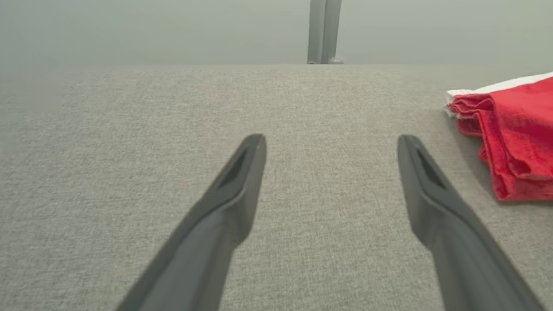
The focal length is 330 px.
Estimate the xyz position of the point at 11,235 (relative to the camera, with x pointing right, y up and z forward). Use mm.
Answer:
(-158, -48, 218)

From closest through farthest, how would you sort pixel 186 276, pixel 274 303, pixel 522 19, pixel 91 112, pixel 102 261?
1. pixel 186 276
2. pixel 274 303
3. pixel 102 261
4. pixel 91 112
5. pixel 522 19

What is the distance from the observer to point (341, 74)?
1.328 feet

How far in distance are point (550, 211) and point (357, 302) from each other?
0.165 m

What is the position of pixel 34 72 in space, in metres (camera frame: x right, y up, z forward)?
(-0.272, 0.094, 0.395)

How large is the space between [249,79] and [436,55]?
585 millimetres

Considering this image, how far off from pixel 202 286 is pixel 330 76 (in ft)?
1.175

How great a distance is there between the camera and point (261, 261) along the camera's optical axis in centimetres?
20.0

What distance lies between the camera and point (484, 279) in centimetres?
6.2

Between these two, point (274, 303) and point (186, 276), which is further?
point (274, 303)

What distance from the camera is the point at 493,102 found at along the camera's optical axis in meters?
0.235

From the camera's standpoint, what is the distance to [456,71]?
0.420 meters

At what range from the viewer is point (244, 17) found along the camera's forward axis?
66.8 centimetres

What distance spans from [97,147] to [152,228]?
0.103m

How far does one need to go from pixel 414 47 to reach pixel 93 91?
2.192 feet

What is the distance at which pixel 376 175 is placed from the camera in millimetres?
247

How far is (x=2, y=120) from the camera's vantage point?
1.027 feet

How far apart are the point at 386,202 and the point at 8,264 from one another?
230 millimetres

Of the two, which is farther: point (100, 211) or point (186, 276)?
point (100, 211)

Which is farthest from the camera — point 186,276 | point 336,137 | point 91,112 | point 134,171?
point 91,112

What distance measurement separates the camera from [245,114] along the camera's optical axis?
1.029ft

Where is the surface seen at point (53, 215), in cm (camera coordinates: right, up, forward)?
(-14.0, -3.7, 22.8)

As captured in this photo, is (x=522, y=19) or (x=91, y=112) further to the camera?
(x=522, y=19)
